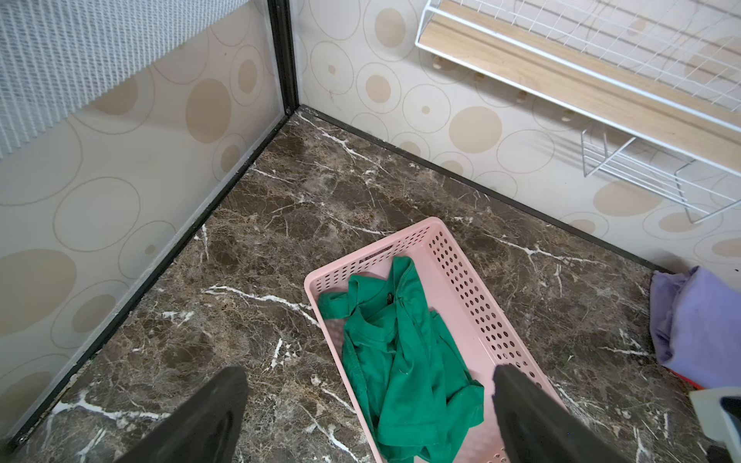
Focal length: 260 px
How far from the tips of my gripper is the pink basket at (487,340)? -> 16.5 in
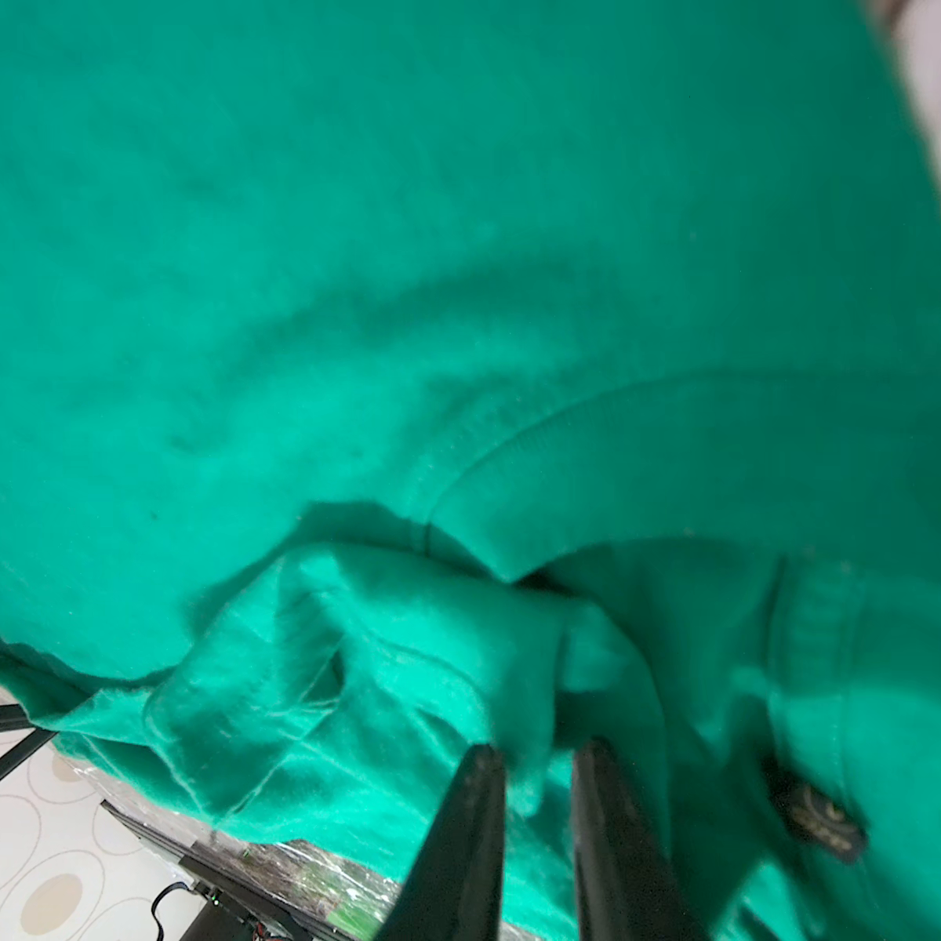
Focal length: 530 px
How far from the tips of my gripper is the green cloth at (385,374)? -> 2.7 in
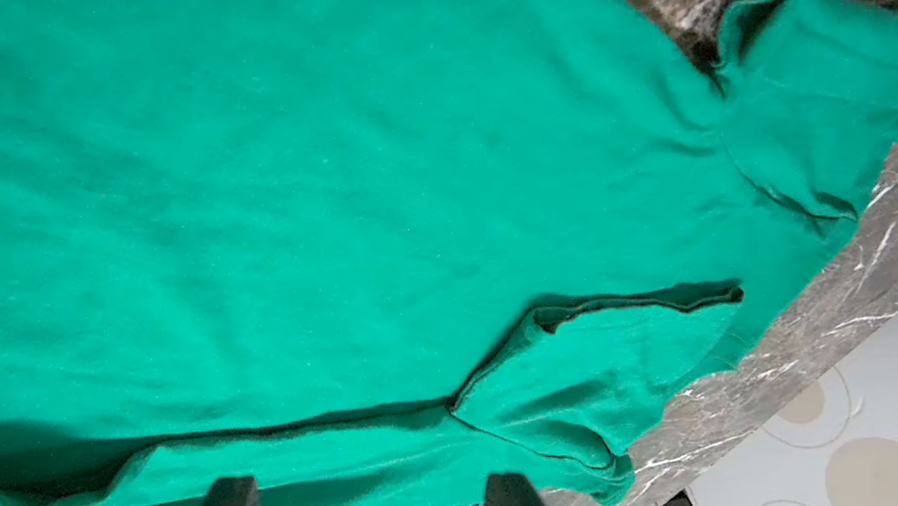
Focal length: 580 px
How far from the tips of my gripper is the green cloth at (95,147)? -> 4.3 in
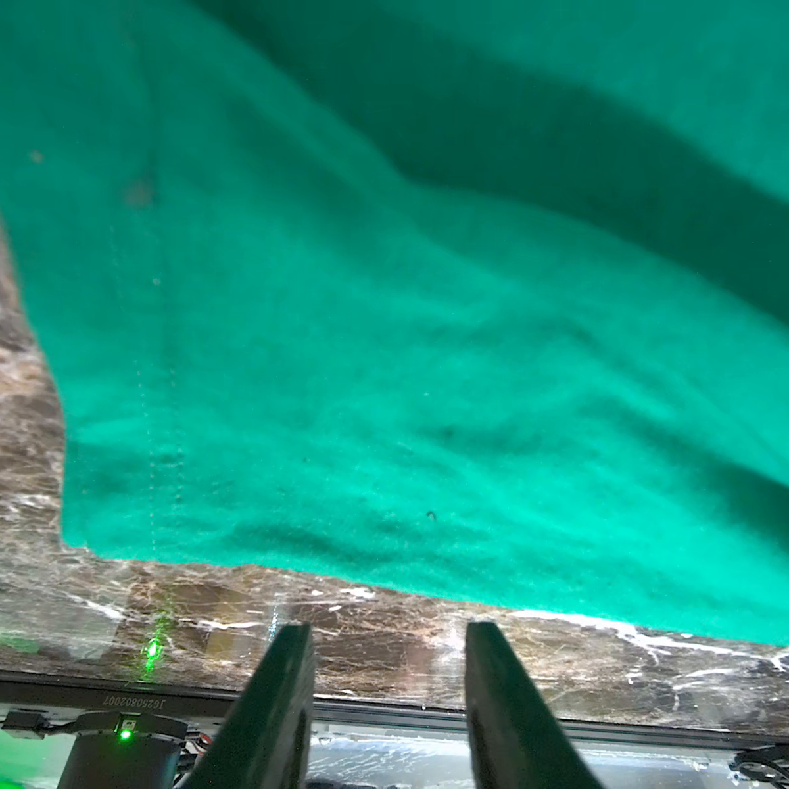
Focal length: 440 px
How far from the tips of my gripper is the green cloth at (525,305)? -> 2.8 in
